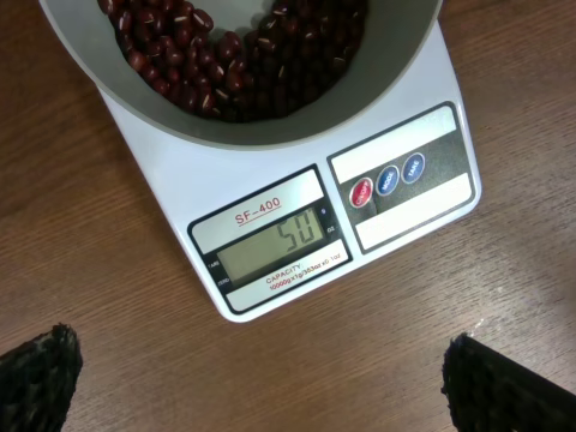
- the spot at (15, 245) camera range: 18.9 cm.
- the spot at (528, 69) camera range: 22.0 cm.
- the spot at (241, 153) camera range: 17.7 cm.
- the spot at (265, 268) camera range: 19.6 cm.
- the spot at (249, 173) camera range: 18.0 cm.
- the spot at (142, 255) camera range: 20.1 cm.
